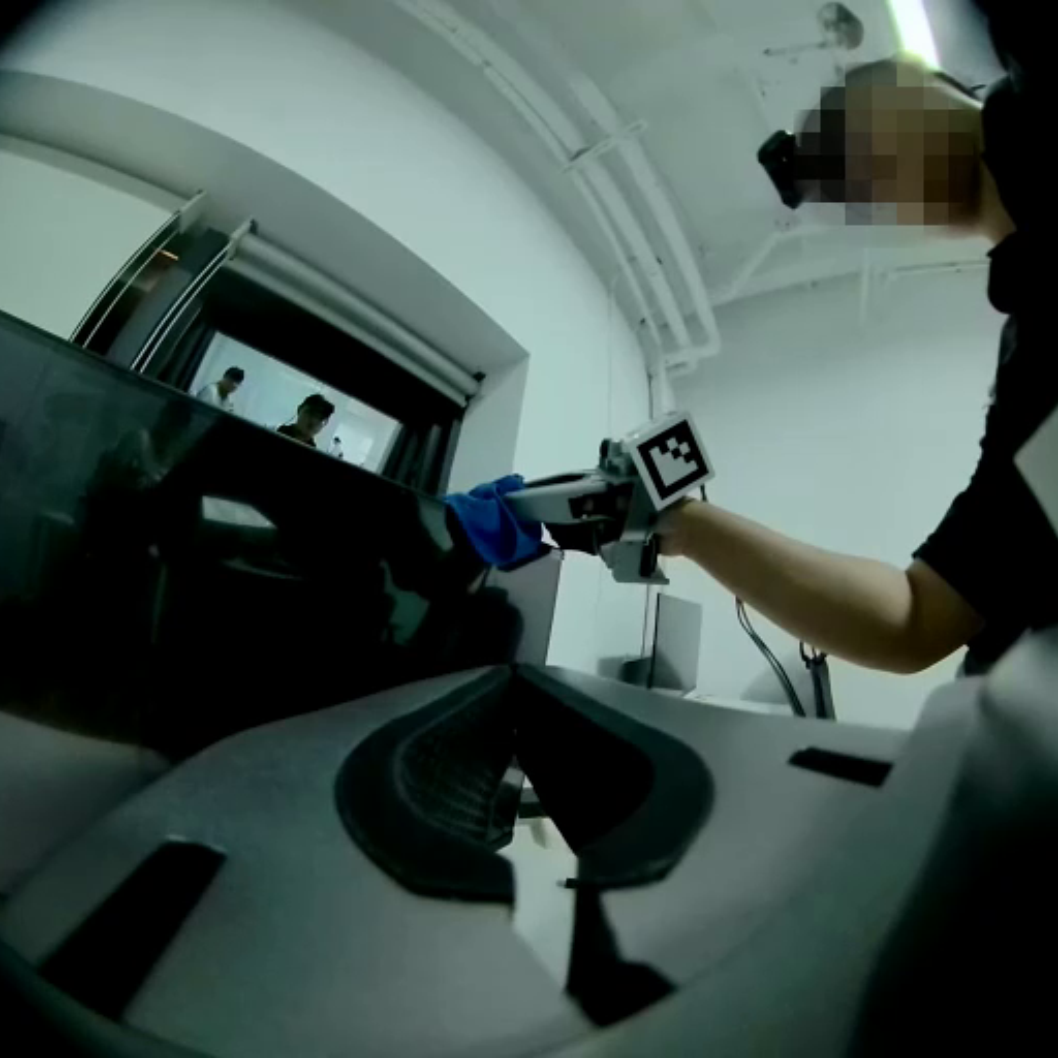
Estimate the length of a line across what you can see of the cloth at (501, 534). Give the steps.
Physical size ≈ 8.1 cm
Opposite edges: (482, 484), (513, 565)
Size in pixels = √((513 - 482)² + (565 - 484)²) = 87 px
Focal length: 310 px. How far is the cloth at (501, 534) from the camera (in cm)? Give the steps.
Depth = focal length · physical size / size in pixels = 310 · 8.1 / 87 = 28.9 cm
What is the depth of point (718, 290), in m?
1.49
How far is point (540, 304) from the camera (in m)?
0.86
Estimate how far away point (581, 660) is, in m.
0.86
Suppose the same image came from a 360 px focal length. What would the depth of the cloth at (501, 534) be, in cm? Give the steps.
Depth = focal length · physical size / size in pixels = 360 · 8.1 / 87 = 33.5 cm
